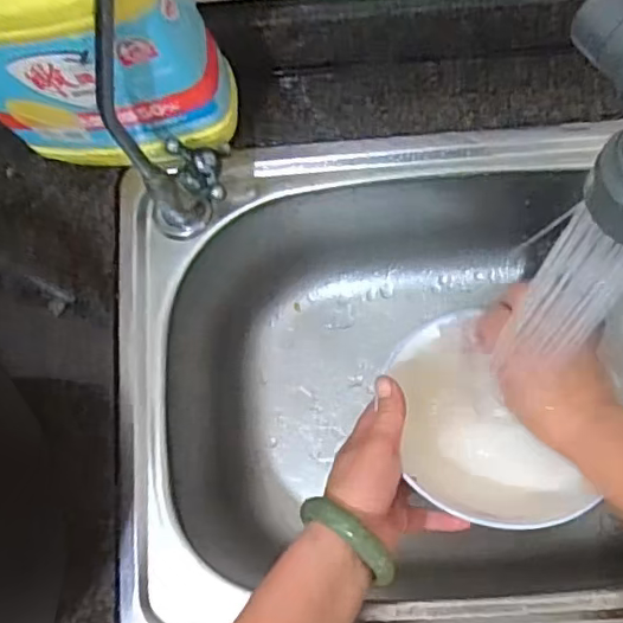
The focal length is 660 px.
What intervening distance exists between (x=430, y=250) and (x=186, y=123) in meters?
0.24

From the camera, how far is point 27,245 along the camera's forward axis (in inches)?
21.59

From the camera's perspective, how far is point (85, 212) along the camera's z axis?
543 mm

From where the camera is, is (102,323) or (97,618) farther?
(102,323)

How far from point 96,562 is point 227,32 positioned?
370mm

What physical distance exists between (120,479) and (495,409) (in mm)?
273

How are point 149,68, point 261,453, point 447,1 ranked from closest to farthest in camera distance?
point 149,68, point 447,1, point 261,453

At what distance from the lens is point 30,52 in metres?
0.41

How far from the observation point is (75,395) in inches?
19.79

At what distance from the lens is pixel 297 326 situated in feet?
2.06

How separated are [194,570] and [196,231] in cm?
24.9

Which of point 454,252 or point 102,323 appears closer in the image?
point 102,323

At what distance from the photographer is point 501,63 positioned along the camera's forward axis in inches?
19.17

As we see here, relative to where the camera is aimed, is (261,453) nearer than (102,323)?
No

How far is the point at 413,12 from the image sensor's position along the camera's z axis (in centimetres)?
48.2

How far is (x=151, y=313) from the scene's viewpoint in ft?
1.68

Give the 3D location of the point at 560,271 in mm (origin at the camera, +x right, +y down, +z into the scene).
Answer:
(159, -26, 409)

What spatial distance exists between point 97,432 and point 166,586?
0.392ft

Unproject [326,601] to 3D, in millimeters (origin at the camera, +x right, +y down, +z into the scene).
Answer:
(8, 161, 351)

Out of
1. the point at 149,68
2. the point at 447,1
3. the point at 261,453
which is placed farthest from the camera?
the point at 261,453

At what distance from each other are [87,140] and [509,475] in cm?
36.2

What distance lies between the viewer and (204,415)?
0.59m

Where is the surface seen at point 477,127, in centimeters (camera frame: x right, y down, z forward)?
(12.4, -13.3, 49.6)
